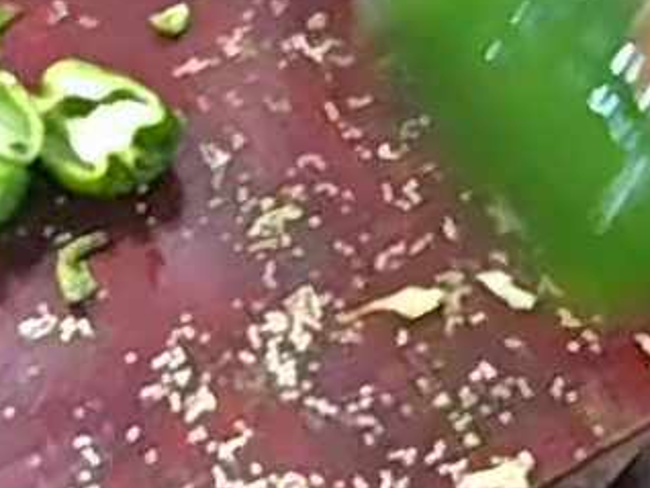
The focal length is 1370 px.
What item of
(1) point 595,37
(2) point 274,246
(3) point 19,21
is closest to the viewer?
(1) point 595,37

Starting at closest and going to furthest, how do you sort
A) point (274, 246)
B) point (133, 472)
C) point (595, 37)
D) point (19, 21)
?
point (595, 37) < point (133, 472) < point (274, 246) < point (19, 21)

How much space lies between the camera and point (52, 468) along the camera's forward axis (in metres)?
0.622

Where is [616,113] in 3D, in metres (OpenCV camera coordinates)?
(0.067, -0.030, 0.315)

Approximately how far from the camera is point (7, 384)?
647mm

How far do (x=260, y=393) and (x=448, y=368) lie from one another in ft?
0.299

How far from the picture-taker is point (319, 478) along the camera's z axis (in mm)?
625

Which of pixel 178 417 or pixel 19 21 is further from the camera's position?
pixel 19 21

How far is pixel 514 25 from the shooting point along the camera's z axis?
0.313 metres

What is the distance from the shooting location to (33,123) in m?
0.702

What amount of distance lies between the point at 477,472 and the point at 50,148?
279 millimetres

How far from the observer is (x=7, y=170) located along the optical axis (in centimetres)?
68.4

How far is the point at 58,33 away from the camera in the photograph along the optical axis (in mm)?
804

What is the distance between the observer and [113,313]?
26.65 inches

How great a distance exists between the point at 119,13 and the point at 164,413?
283 mm

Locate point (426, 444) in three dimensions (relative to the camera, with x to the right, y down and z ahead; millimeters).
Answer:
(47, 93, 640)

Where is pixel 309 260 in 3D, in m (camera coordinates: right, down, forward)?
(-0.008, 0.008, 0.701)

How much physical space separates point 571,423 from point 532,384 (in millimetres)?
27

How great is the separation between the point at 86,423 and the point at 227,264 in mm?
113

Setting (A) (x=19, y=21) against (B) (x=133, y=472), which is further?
(A) (x=19, y=21)

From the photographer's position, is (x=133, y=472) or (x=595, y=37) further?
(x=133, y=472)

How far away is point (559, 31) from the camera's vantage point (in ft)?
1.017

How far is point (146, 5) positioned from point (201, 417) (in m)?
0.291
